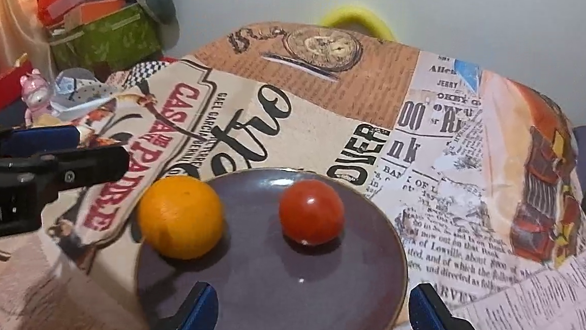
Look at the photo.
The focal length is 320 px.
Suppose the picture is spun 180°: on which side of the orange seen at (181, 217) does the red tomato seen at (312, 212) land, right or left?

Left.

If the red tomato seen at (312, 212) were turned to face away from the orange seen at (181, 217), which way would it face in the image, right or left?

Right.

